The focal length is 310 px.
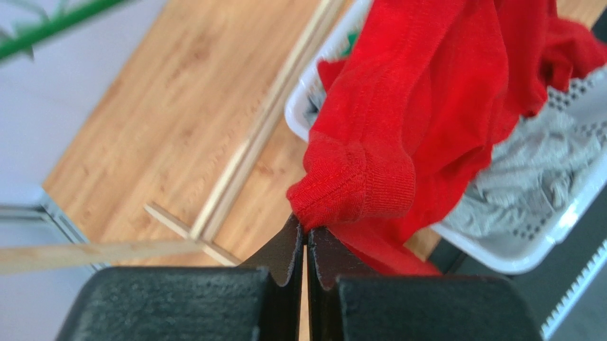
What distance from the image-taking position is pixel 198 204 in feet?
1.799

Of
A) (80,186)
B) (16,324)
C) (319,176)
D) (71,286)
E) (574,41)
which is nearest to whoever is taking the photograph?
(319,176)

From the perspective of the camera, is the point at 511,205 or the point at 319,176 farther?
the point at 511,205

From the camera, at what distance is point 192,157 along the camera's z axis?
1.866ft

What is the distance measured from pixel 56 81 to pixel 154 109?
7.02 inches

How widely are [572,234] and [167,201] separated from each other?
2.049 ft

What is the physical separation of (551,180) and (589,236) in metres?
0.141

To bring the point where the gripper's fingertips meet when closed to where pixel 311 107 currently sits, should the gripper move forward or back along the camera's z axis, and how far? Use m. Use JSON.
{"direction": "forward", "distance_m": 0.279}

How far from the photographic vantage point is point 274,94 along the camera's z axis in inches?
19.47

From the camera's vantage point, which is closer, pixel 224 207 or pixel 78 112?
pixel 224 207

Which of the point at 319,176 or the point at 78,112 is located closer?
the point at 319,176

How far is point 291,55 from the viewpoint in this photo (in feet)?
1.635

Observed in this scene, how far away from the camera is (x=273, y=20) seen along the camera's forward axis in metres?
0.571

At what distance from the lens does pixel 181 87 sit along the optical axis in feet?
1.976

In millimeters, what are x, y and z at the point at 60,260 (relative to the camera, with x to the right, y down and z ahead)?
(-234, 82, 288)

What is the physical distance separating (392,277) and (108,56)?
2.514 feet

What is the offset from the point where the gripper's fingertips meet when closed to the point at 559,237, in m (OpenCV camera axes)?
(0.261, 0.047, 0.165)

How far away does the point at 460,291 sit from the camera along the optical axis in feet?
0.108

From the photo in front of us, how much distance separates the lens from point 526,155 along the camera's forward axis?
0.323 metres

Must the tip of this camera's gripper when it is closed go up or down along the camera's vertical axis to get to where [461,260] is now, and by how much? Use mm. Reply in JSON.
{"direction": "down", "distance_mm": 102}

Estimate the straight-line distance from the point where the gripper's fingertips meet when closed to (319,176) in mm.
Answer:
31

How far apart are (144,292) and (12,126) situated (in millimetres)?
753

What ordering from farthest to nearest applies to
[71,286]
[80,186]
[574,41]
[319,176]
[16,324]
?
[80,186], [71,286], [16,324], [574,41], [319,176]

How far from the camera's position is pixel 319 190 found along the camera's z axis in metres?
0.121

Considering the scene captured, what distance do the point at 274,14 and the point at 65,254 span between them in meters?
0.498

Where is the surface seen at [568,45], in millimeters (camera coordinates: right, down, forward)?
(268, -132, 313)

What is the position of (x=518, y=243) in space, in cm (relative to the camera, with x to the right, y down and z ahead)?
(23.6, 7.8, 34.2)
